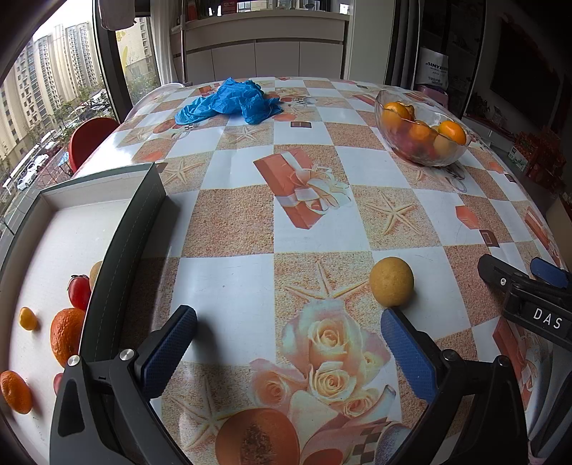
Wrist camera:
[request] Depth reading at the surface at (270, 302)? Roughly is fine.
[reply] around 12 cm
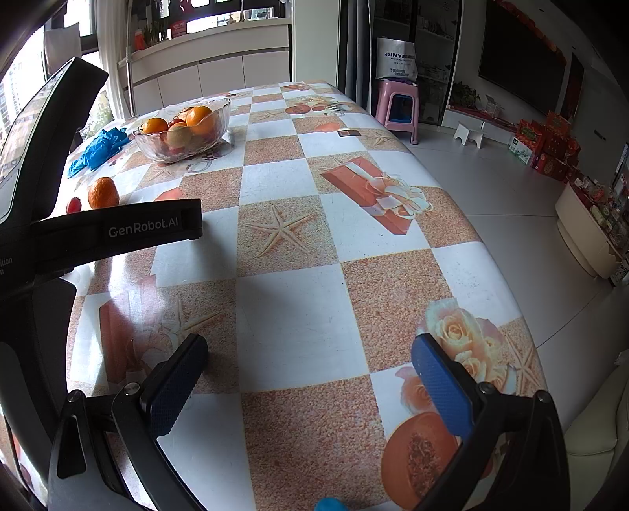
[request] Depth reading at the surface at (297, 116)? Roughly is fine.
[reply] around 30 cm
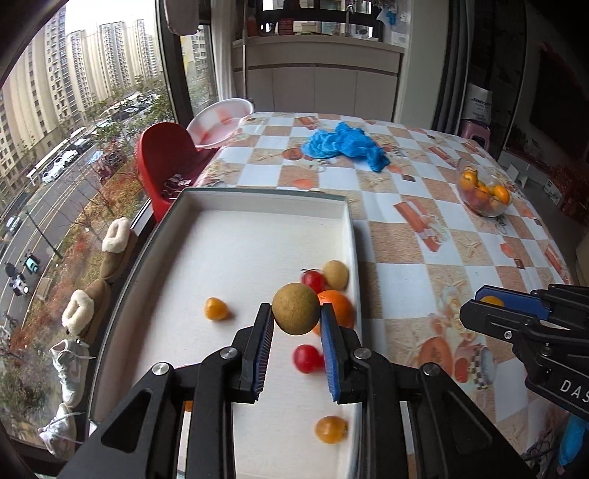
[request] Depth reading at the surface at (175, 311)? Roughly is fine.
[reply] around 19 cm
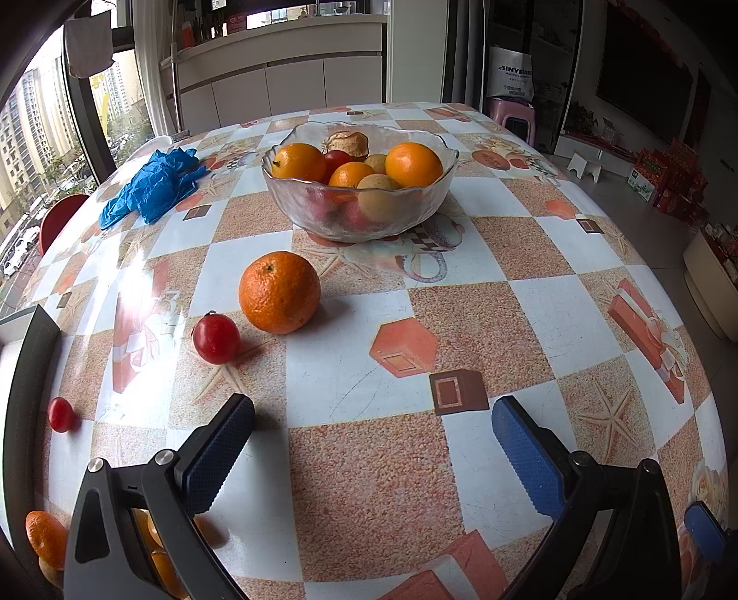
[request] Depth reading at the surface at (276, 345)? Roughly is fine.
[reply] around 13 cm
